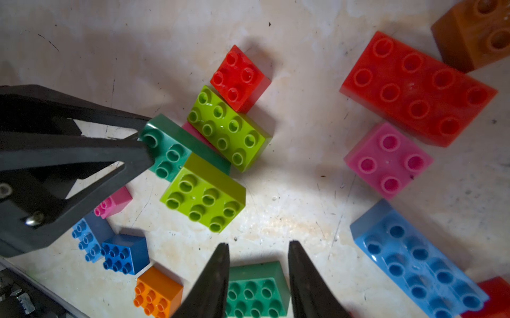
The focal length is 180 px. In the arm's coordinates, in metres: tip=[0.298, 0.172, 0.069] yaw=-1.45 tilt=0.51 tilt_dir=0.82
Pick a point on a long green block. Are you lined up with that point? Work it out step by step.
Long green block: at (238, 137)
Where the gripper would land: (281, 214)
Gap right in the picture ≈ -0.029 m
Gap up in the picture ≈ 0.061 m
Picture right, in the arm's axes = (cos(yaw), sin(yaw)) = (cos(-1.45), sin(-1.45)) = (0.121, -0.993)
Picture up, in the arm's axes = (-sin(yaw), cos(yaw)) = (0.993, 0.121)
Move = gap right × picture right + gap up × picture up = -0.029 × (0.121, -0.993) + 0.061 × (0.993, 0.121) = (0.057, 0.036) m
New position = tip + move = (0.298, 0.172) + (0.057, 0.036) = (0.355, 0.208) m
Length of the move = √(0.057² + 0.036²) = 0.067 m
Lined up (within 0.02 m)? 0.067 ≥ 0.02, so no
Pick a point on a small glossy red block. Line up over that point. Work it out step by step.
Small glossy red block: at (239, 82)
Where the gripper would land: (281, 214)
Gap right in the picture ≈ -0.027 m
Gap up in the picture ≈ 0.098 m
Picture right, in the arm's axes = (cos(yaw), sin(yaw)) = (cos(-1.45), sin(-1.45)) = (0.121, -0.993)
Picture up, in the arm's axes = (-sin(yaw), cos(yaw)) = (0.993, 0.121)
Move = gap right × picture right + gap up × picture up = -0.027 × (0.121, -0.993) + 0.098 × (0.993, 0.121) = (0.094, 0.039) m
New position = tip + move = (0.298, 0.172) + (0.094, 0.039) = (0.392, 0.211) m
Length of the move = √(0.094² + 0.039²) = 0.102 m
Lined up before moving (within 0.02 m)? 0.102 ≥ 0.02, so no
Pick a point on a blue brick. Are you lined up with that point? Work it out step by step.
Blue brick: at (443, 292)
Where the gripper would land: (281, 214)
Gap right in the picture ≈ 0.099 m
Gap up in the picture ≈ -0.023 m
Picture right, in the arm's axes = (cos(yaw), sin(yaw)) = (cos(-1.45), sin(-1.45)) = (0.121, -0.993)
Picture up, in the arm's axes = (-sin(yaw), cos(yaw)) = (0.993, 0.121)
Move = gap right × picture right + gap up × picture up = 0.099 × (0.121, -0.993) + (-0.023) × (0.993, 0.121) = (-0.011, -0.101) m
New position = tip + move = (0.298, 0.172) + (-0.011, -0.101) = (0.287, 0.071) m
Length of the move = √((-0.011)² + (-0.101)²) = 0.102 m
Lined up (within 0.02 m)? 0.102 ≥ 0.02, so no
